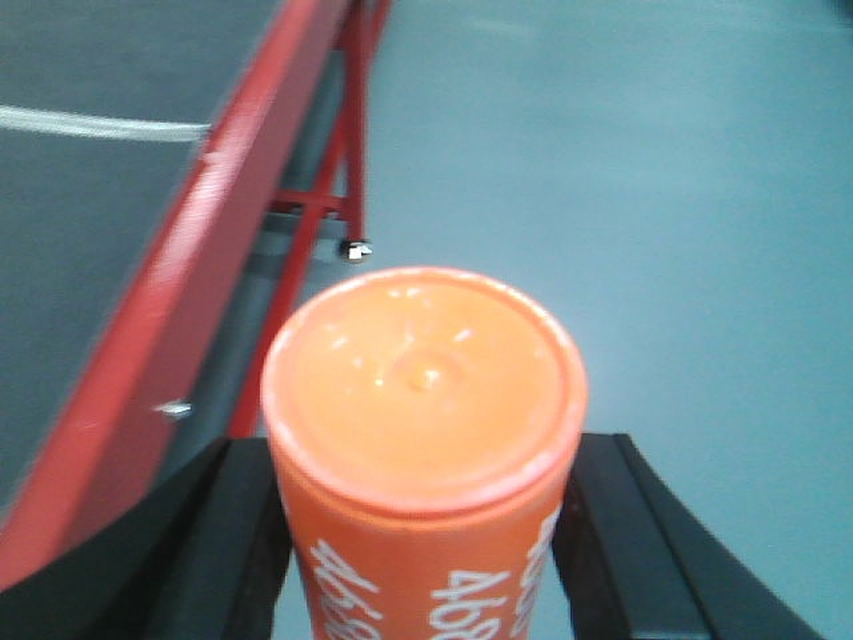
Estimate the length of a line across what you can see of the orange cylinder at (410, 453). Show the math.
True size ≈ 4.4 cm
Endpoints: (271, 453), (576, 453)
Size in pixels = 576 - 271 = 305 px
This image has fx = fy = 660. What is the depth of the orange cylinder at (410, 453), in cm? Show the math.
Depth = focal length × true size / size in pixels = 660 × 4.4 / 305 = 9.5 cm
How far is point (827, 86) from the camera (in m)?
2.173
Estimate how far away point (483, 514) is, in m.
0.088
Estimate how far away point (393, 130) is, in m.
1.863
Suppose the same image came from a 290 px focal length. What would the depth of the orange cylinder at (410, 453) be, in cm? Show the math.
Depth = focal length × true size / size in pixels = 290 × 4.4 / 305 = 4.2 cm
